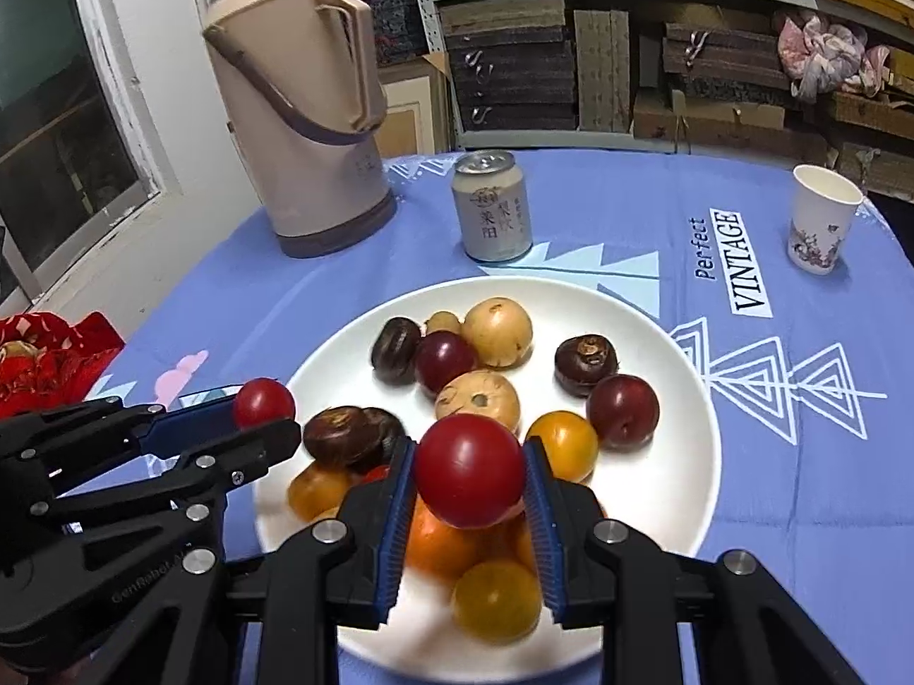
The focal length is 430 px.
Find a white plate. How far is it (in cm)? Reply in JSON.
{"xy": [660, 488], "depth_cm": 20.1}
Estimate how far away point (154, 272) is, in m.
1.121
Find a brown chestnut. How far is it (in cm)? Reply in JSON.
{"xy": [586, 358], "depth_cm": 25.1}
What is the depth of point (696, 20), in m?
0.835
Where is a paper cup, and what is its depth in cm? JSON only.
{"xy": [825, 204], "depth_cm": 25.6}
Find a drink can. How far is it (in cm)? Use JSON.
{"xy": [488, 185], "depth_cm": 34.0}
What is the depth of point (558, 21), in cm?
98.1
